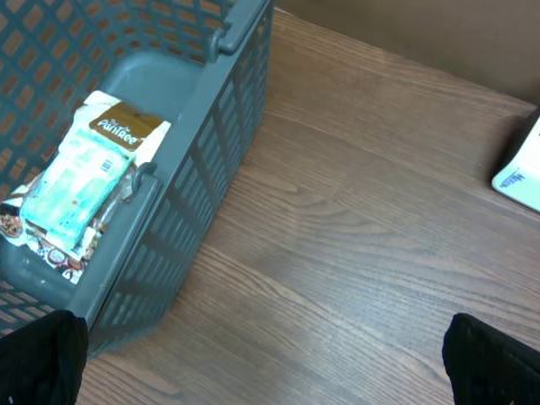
My fingers need to get to the grey lattice basket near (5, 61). Left or right, up or down, forward or back, by how much each? Answer in cm.
26.2 cm to the left, 3.9 cm up and 33.0 cm forward
